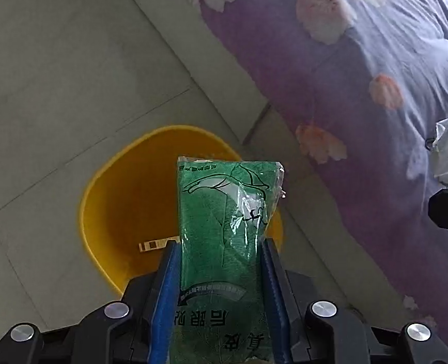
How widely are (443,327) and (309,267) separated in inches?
16.55

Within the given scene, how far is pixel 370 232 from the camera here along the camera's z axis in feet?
1.226

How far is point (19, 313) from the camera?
0.613 meters

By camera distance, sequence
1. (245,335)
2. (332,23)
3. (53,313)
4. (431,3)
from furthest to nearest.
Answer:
(53,313)
(431,3)
(332,23)
(245,335)

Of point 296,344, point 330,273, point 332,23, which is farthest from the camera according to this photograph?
point 330,273

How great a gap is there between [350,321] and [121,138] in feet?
2.448

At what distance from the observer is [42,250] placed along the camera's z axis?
658 mm

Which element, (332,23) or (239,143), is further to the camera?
(239,143)

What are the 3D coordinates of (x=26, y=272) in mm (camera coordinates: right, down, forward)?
(-476, 224, 639)

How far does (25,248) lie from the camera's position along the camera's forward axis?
0.650 meters

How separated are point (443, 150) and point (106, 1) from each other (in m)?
1.010

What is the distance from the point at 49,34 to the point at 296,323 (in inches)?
39.54

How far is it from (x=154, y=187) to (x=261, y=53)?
27.2 centimetres

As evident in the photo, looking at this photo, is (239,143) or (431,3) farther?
(239,143)

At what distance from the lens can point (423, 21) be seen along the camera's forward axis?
14.11 inches

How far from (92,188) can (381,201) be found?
33.8cm

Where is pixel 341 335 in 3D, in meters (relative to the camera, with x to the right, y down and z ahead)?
(0.028, 0.037, 0.066)

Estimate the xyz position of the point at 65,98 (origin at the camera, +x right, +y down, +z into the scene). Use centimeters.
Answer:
(-41.9, -21.8, 74.3)

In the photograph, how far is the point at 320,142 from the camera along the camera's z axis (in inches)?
14.99

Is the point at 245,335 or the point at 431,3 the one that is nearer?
the point at 245,335

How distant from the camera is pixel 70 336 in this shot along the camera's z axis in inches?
2.73

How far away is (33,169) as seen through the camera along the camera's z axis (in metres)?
0.693

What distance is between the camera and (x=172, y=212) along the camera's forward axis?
560 millimetres
